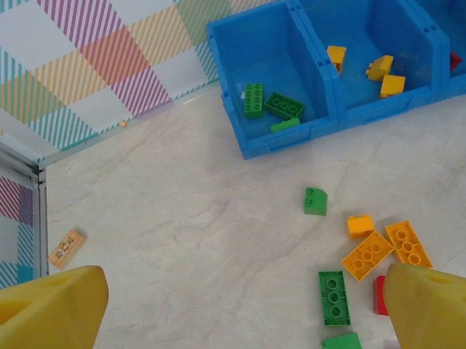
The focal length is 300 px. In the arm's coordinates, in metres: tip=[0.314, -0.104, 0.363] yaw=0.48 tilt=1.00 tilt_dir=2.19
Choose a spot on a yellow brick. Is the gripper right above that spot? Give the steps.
Yellow brick: at (359, 227)
Going straight down, the gripper lands at: (297, 327)
Offset right in the picture ≈ 0.093 m
Offset up in the picture ≈ 0.115 m
Picture right, in the arm's axes = (cos(yaw), sin(yaw)) = (cos(0.48), sin(0.48)) = (0.887, 0.462)
Picture up, in the arm's axes = (-sin(yaw), cos(yaw)) = (-0.462, 0.887)
Move = offset right * picture right + offset up * picture up = 0.093 * (0.887, 0.462) + 0.115 * (-0.462, 0.887) = (0.029, 0.145) m
Goal = tip + move = (0.314, -0.104) + (0.029, 0.145) = (0.343, 0.041) m
Length of the move = sqrt(0.029^2 + 0.145^2) = 0.148 m
Lined up (within 0.02 m)? 0.148 >= 0.02, so no
